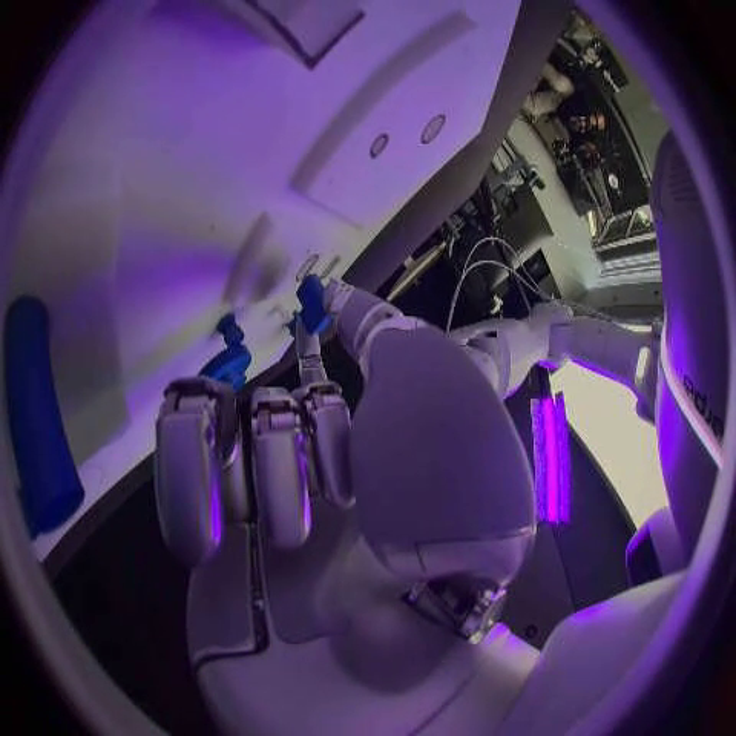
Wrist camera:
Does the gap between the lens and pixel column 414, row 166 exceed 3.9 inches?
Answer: yes
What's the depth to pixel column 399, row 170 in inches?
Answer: 4.9 inches
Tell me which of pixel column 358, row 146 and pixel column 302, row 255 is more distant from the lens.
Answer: pixel column 302, row 255
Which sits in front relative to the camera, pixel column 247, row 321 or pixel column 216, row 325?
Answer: pixel column 216, row 325
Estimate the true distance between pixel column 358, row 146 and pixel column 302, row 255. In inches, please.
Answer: 3.0 inches
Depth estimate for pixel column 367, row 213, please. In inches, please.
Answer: 6.0 inches
